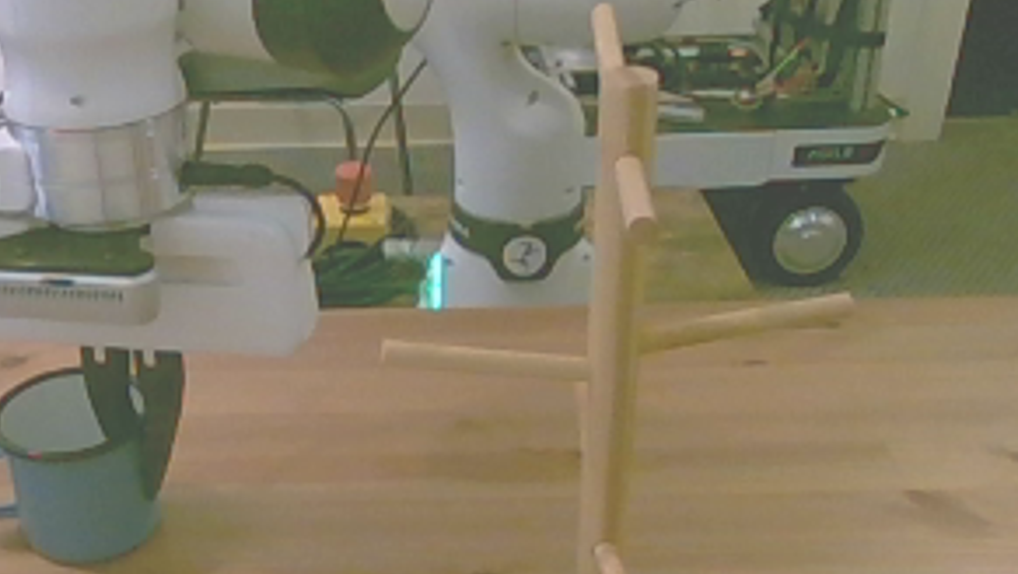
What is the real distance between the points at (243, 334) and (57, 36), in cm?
17.0
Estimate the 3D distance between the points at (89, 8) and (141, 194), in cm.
9.0
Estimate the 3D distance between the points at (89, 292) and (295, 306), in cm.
10.8
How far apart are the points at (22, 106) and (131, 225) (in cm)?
7.6
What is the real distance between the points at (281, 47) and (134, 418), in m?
0.22
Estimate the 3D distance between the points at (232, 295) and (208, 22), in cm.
13.1
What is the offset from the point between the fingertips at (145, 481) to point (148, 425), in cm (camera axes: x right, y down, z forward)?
0.6, -3.2, -3.4
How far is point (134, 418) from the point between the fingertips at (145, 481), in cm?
5.0
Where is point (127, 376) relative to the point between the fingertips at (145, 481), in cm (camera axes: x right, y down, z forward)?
-0.5, -5.8, -3.4
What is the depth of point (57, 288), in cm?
69.0
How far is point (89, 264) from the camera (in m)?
0.68
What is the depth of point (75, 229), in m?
0.66
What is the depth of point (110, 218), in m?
0.64
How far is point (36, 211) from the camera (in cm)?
64.5
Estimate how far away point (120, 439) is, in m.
0.74
